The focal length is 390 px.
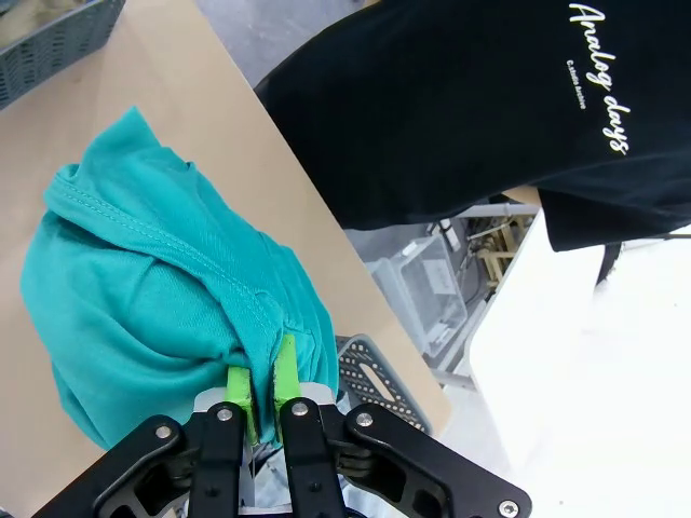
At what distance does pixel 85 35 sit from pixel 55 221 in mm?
310

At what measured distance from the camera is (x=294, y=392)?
111 mm

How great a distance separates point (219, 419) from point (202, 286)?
1.96 inches

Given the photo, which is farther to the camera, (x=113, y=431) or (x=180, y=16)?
(x=180, y=16)

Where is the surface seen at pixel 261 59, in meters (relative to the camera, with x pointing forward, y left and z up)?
(1.416, 0.340, 0.842)

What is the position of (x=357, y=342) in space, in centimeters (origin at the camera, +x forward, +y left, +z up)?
(43.3, -1.4, -8.3)

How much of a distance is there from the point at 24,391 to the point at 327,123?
0.505 metres

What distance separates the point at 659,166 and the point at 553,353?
96.2 cm

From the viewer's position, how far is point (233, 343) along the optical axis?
0.413ft

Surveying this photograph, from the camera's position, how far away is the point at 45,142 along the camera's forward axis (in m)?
0.314

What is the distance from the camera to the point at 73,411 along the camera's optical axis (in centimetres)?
10.7

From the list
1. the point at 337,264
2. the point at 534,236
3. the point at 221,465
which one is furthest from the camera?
the point at 534,236

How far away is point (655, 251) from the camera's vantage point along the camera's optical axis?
2.114 metres

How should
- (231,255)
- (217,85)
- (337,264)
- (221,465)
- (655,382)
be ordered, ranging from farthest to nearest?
(655,382)
(337,264)
(217,85)
(231,255)
(221,465)

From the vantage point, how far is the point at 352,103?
0.476m

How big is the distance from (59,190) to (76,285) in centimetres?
4.3

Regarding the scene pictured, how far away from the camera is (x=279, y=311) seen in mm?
139

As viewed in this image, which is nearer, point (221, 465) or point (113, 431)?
point (221, 465)

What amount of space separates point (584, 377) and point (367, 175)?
5.952ft

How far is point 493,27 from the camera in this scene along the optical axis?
1.069 ft

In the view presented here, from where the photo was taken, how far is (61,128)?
32.3 cm

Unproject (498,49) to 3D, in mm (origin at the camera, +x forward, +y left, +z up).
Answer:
(335, -155, 222)
